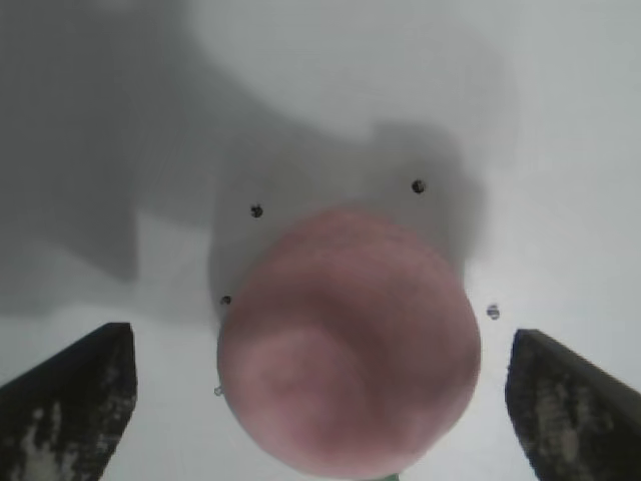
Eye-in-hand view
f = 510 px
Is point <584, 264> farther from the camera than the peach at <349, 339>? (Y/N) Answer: Y
